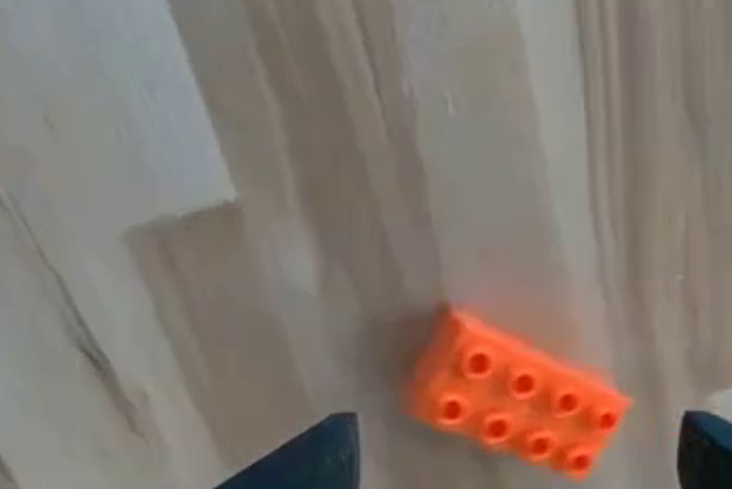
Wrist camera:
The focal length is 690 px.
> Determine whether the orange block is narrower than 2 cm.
No
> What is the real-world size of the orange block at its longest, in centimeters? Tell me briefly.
6.6 cm, roughly.
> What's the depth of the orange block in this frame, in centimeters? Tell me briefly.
Approximately 20.9 cm.
